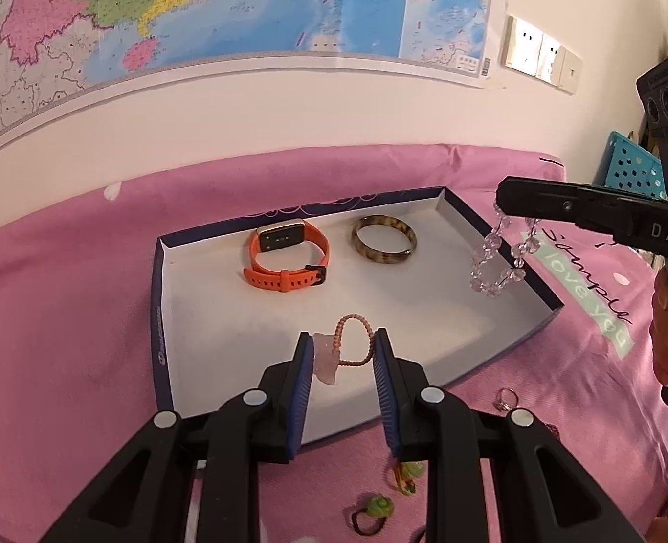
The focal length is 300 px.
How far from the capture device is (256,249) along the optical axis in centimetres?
24.3

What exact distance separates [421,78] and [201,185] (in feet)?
0.948

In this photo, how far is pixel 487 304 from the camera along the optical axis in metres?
0.236

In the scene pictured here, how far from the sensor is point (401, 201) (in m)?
0.301

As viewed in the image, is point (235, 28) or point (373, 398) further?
point (235, 28)

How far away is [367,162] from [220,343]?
0.858ft

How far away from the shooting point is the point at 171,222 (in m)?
0.291

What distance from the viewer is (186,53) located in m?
0.202

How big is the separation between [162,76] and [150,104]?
3.2 cm

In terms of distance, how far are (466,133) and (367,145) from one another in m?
0.168

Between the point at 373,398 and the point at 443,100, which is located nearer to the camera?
the point at 373,398

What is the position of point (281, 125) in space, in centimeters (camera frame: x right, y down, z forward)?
(-5.8, -15.9, 29.7)

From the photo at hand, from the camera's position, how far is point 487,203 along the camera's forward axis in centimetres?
34.4

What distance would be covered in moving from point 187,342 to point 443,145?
1.280ft

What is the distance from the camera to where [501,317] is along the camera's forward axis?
227 mm

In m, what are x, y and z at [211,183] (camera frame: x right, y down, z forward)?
(-0.130, -0.092, 0.289)

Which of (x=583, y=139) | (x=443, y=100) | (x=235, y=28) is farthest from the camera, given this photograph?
(x=583, y=139)

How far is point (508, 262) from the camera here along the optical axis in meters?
0.251

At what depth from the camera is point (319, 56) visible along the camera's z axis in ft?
0.829

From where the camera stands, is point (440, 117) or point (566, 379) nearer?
point (566, 379)

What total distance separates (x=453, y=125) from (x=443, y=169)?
6.9 cm

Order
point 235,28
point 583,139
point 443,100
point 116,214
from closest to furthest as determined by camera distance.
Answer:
point 235,28 < point 116,214 < point 443,100 < point 583,139

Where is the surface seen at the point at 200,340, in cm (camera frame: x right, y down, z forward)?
(-9.4, 4.8, 19.2)
